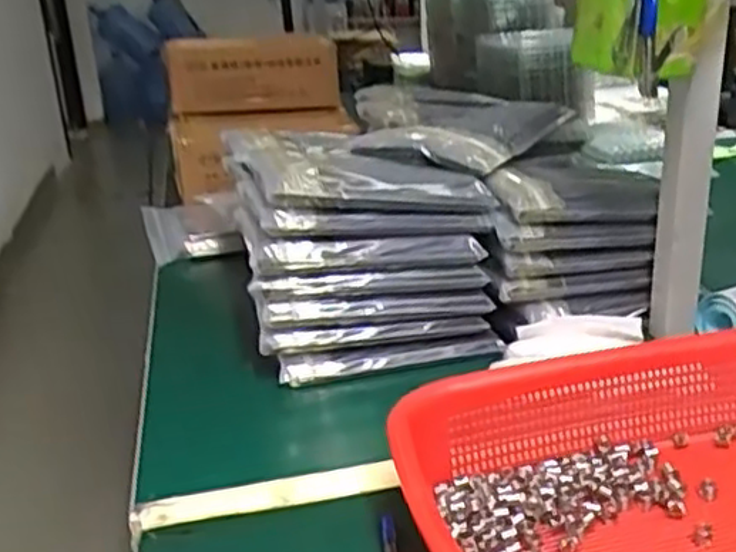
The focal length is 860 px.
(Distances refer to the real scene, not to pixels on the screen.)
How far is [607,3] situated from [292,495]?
407 millimetres

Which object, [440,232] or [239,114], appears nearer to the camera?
[440,232]

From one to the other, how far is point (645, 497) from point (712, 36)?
36.0 centimetres

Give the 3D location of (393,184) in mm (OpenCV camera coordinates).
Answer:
(22, -75, 713)

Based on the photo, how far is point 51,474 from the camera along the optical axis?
2.172 meters

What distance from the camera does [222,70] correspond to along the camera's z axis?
1518mm

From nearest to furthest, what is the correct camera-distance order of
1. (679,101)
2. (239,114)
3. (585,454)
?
(585,454) → (679,101) → (239,114)

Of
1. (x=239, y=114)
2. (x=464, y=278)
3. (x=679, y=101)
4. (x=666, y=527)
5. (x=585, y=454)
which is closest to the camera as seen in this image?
(x=666, y=527)

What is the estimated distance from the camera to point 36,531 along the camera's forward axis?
6.854ft

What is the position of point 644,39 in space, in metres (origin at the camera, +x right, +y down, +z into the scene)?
(0.190, -0.163, 0.584)

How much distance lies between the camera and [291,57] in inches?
60.82

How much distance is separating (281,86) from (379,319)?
0.852m

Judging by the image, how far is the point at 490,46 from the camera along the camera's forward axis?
204.6 cm

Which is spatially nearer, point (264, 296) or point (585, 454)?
point (585, 454)

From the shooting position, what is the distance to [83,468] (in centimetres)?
219.9

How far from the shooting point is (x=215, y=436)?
2.438 ft

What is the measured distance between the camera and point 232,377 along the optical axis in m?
0.744

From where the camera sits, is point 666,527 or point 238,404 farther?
point 238,404

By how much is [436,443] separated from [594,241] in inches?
11.36

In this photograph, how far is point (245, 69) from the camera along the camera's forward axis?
1520mm

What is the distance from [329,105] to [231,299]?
1.971ft

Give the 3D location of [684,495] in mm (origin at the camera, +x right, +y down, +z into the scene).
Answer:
(185, 129, 478)

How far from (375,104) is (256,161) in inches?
15.26
